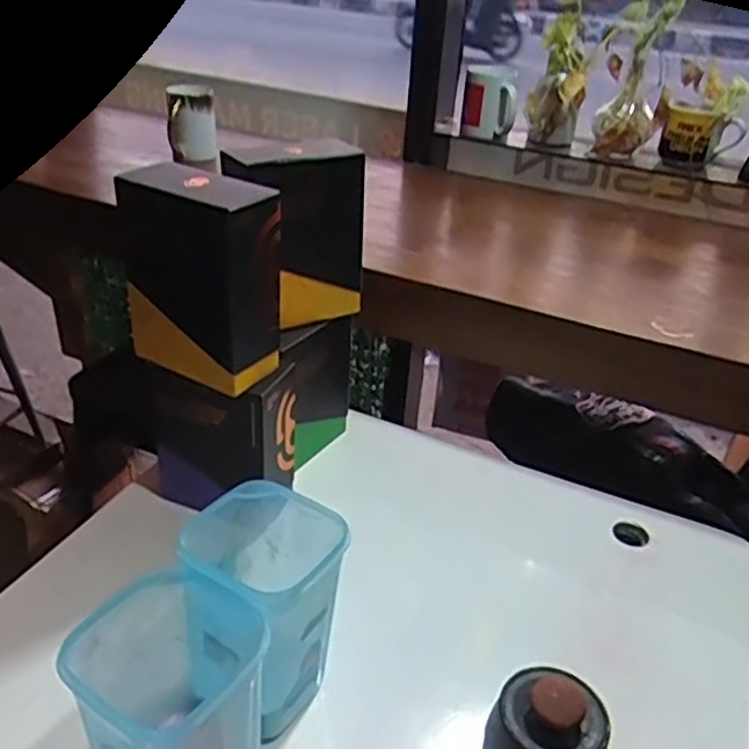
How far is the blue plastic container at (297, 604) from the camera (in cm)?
51.5
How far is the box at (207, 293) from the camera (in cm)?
59.7
